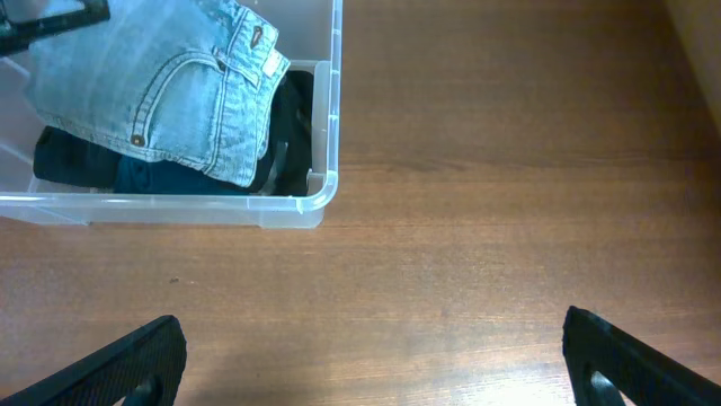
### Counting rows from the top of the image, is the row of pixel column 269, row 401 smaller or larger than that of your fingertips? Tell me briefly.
The row number is larger for pixel column 269, row 401.

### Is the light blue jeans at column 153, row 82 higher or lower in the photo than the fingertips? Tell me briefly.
The light blue jeans at column 153, row 82 is higher in the photo.

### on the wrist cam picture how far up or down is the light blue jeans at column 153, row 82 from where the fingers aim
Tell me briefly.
A correction of 0.04 metres up.

